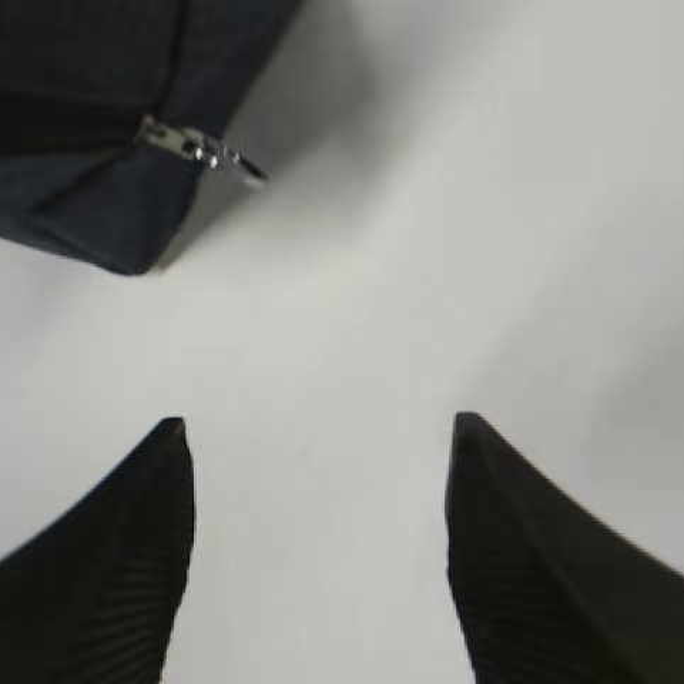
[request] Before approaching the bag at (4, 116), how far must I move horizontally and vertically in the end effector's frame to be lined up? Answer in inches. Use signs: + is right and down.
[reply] -2.2, -2.1
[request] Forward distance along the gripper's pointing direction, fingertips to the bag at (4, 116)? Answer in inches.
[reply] 1.5
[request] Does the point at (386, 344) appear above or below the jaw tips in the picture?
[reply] above
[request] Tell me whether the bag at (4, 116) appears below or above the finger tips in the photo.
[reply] above
